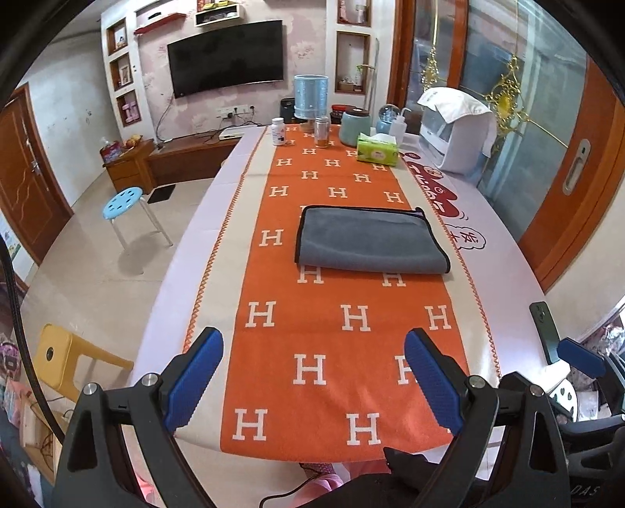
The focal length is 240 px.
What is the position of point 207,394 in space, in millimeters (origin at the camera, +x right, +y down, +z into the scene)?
(-147, 183, 281)

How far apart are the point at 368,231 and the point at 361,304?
170 mm

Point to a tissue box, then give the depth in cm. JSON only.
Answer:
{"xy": [377, 151], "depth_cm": 67.8}

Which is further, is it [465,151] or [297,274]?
[465,151]

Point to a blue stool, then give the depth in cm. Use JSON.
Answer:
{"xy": [125, 199], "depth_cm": 112.4}

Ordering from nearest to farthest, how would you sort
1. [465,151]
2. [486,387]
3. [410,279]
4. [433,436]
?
[486,387], [433,436], [410,279], [465,151]

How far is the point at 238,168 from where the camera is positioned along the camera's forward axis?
68.5cm

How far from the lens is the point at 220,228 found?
50.6 cm

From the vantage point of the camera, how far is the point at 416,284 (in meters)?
0.41

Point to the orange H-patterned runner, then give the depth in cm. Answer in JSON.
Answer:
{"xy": [332, 332], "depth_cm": 35.2}

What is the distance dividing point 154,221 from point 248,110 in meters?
1.39

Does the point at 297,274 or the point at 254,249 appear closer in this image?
the point at 297,274

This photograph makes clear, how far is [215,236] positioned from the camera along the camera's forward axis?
48.7 cm

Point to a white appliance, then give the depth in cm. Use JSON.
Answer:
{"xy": [455, 133], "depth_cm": 59.0}

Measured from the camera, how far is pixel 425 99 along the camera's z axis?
68.0cm

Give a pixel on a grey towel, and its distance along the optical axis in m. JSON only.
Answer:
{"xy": [369, 246], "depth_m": 0.452}

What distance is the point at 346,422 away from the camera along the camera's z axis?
26.5cm

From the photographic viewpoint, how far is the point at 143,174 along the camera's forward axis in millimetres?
1844

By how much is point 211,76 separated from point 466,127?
2158 millimetres

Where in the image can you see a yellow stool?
(66, 360)

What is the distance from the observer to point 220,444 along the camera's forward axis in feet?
0.78

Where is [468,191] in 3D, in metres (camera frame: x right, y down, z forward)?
(0.531, -0.248, 0.657)

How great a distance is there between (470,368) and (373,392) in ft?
0.57
